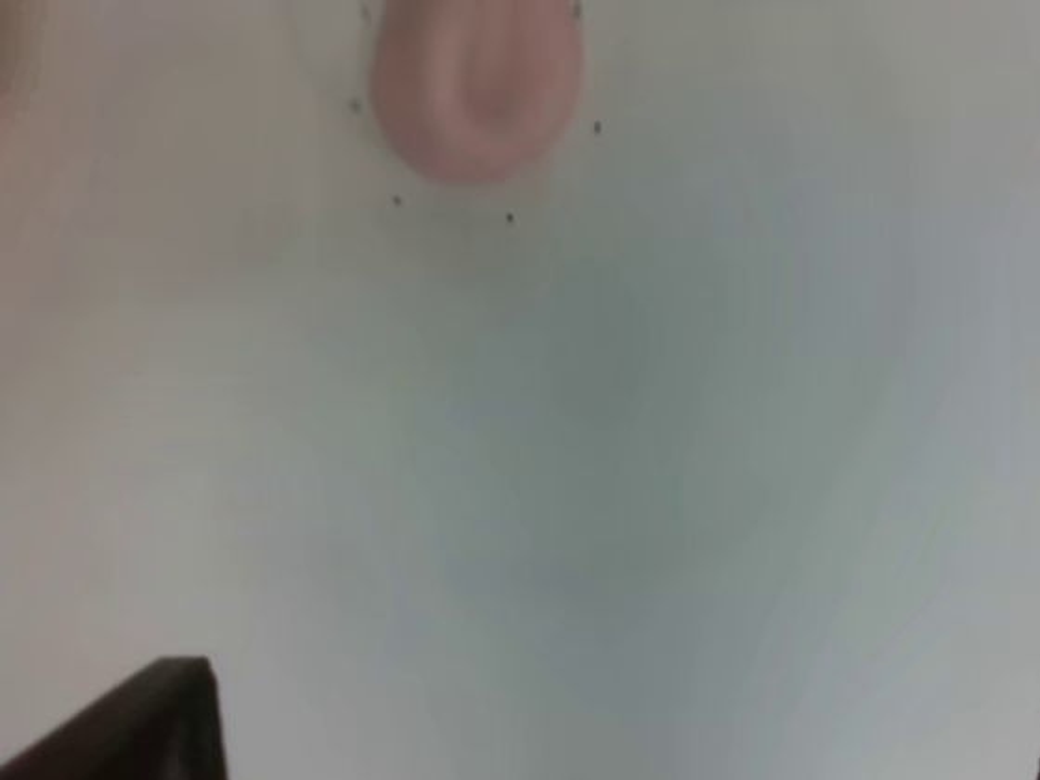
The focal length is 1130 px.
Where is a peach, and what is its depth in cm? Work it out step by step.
Pixel: (476, 82)
Opposite edges: (370, 91), (578, 91)
Size in pixels = 578 - 370 = 208 px
Physical size ≈ 6.5 cm
Distance = focal length × physical size / size in pixels = 1130 × 6.5 / 208 = 35.3 cm
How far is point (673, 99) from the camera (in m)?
0.36
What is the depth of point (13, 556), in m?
0.35
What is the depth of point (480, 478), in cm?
35.3
